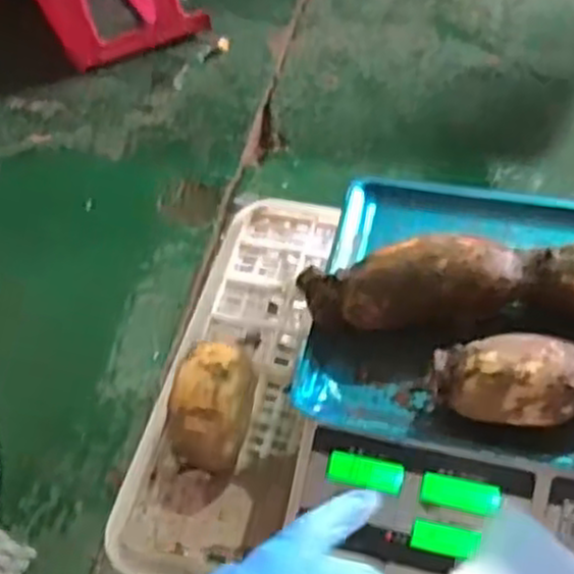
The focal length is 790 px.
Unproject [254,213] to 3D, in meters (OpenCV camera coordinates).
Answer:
(-0.034, -0.077, 0.840)

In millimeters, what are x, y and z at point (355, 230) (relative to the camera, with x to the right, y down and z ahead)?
(59, -48, 680)

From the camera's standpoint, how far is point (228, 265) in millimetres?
806

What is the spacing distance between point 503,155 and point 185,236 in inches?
21.70

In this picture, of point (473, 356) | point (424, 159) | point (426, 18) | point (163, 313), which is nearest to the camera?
point (473, 356)

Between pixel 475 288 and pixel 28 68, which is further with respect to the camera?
pixel 28 68

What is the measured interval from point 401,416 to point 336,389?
0.05 m

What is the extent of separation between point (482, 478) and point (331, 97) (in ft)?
3.17

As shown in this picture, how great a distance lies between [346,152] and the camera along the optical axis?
4.408 feet

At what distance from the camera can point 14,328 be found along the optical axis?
46.92 inches

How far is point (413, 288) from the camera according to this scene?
1.916ft

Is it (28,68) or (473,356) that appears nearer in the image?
(473,356)

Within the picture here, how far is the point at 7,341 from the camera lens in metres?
1.18

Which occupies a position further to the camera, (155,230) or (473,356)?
(155,230)

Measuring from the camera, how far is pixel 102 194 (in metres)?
1.32

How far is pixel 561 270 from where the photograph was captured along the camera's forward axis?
23.13 inches

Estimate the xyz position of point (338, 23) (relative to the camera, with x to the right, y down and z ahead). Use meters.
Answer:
(0.102, -0.517, 1.568)

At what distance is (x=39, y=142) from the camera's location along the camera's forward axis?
1407mm

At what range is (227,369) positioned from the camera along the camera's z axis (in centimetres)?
65.3

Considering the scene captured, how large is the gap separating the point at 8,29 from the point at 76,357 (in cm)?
93.6

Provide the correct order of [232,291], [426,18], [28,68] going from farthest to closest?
1. [28,68]
2. [426,18]
3. [232,291]

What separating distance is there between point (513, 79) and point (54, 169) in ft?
2.74

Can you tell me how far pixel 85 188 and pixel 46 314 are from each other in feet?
0.81
